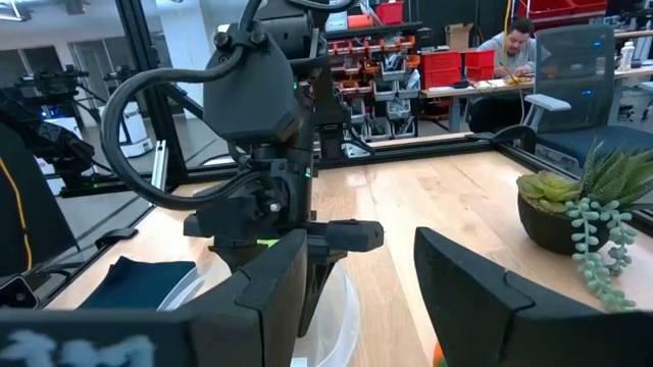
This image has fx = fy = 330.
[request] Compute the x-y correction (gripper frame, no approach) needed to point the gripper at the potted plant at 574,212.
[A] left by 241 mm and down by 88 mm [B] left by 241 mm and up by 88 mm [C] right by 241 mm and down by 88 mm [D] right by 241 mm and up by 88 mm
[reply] [C]
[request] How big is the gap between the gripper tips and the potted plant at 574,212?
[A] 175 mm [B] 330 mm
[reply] [B]
